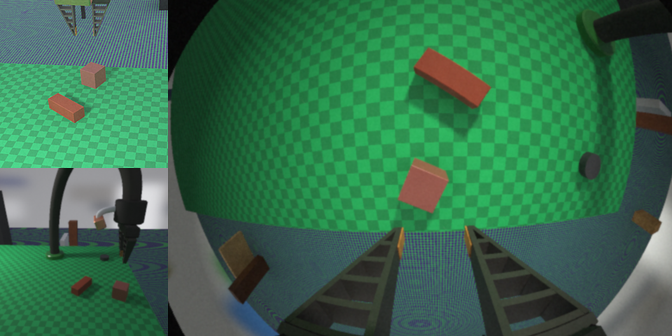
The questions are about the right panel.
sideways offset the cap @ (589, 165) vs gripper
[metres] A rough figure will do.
0.24 metres right
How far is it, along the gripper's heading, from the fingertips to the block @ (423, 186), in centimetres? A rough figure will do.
8 centimetres
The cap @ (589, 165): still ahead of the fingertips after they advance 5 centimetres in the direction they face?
yes
